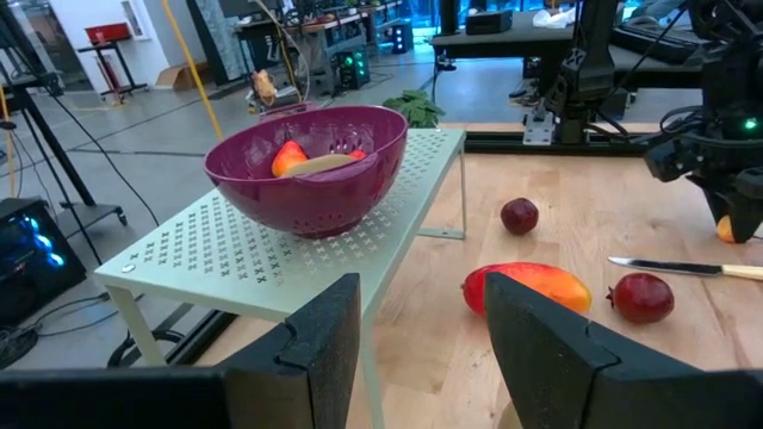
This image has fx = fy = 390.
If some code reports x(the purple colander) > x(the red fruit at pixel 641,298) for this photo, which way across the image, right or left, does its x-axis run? left
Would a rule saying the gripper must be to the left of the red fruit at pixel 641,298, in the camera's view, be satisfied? yes
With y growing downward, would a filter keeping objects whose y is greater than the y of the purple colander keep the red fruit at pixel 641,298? yes
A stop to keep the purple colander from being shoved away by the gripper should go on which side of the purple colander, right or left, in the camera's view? left
